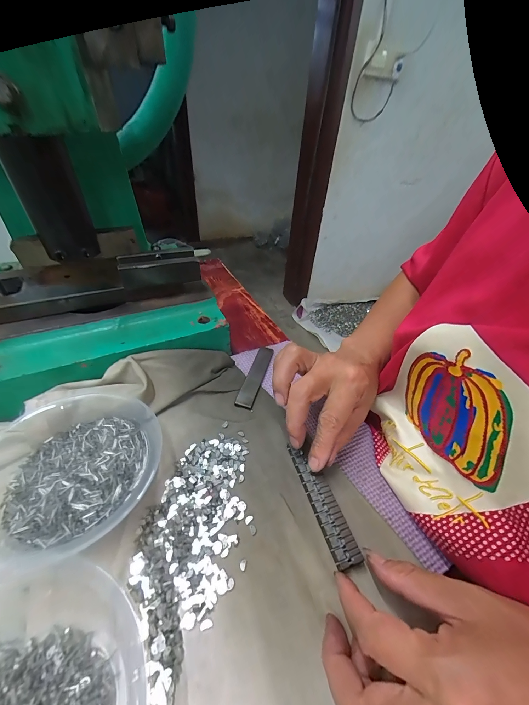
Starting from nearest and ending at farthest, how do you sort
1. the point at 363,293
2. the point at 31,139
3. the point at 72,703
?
the point at 72,703 → the point at 31,139 → the point at 363,293

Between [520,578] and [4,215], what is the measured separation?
0.568m

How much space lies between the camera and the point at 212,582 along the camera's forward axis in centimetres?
17.8

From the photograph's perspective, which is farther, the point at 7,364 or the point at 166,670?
the point at 7,364

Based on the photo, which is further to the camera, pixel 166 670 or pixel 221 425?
pixel 221 425

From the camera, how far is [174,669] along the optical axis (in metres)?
0.154

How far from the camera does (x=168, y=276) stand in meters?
0.312

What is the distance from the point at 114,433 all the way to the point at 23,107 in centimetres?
25.2

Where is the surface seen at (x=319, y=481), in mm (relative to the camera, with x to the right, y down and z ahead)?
(45, 107, 224)

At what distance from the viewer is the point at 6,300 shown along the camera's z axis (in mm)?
272

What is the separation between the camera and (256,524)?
0.673 feet

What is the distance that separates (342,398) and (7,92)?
31.3 cm

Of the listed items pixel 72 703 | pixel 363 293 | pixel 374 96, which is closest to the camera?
pixel 72 703

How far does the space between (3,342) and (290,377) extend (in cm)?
27.7

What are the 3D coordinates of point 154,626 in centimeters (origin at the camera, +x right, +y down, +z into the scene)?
(-6.8, 16.8, 16.6)

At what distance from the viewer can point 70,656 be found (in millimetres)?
154

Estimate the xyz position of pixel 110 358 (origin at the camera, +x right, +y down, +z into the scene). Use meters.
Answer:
(-0.155, 0.006, 0.272)

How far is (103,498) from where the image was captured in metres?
0.191

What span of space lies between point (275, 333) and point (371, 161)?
4.464 feet

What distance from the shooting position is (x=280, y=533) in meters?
0.201

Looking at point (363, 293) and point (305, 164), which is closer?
point (305, 164)

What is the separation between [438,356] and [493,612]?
136 millimetres

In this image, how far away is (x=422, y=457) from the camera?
22.3 centimetres
